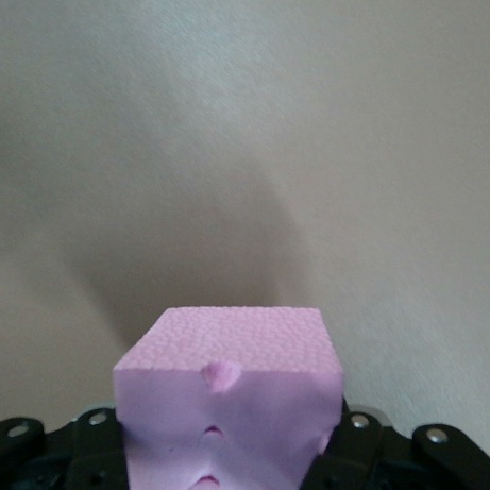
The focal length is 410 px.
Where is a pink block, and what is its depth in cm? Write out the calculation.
Position in the image: (227, 391)
Opposite edges: (116, 398), (341, 398)
Size in pixels = 341 - 116 = 225 px
Real size: about 5.8 cm
Distance = focal length * real size / size in pixels = 410 * 5.8 / 225 = 10.6 cm
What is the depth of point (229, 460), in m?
0.11
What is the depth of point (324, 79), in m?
0.19
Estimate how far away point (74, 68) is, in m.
0.19
